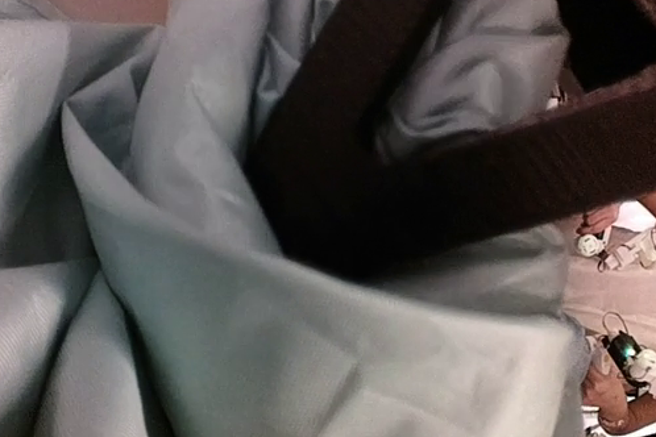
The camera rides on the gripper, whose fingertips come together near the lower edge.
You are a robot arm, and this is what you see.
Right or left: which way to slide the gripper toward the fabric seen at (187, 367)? left
